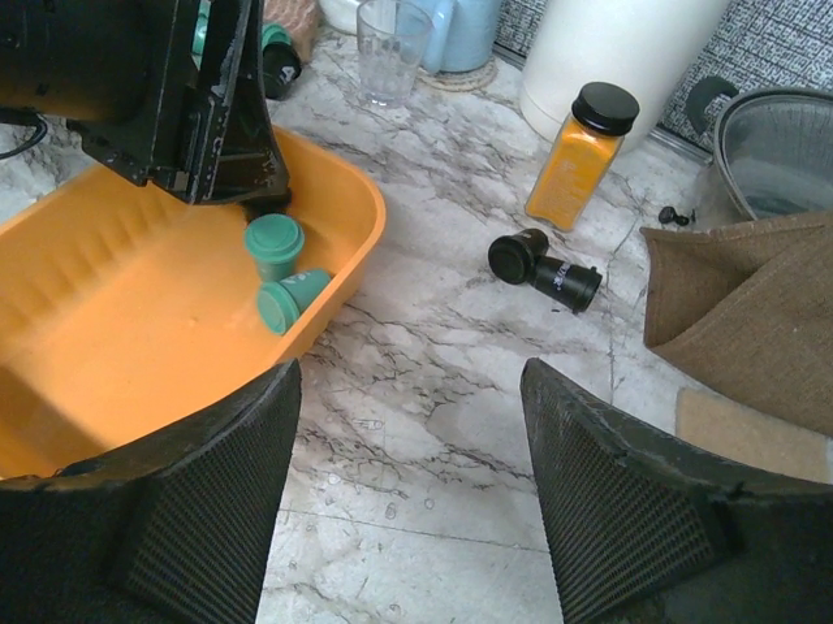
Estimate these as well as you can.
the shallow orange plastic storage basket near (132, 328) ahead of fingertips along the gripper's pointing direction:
110 mm
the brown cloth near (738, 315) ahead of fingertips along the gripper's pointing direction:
127 mm
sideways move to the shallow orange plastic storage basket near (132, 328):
left by 170 mm
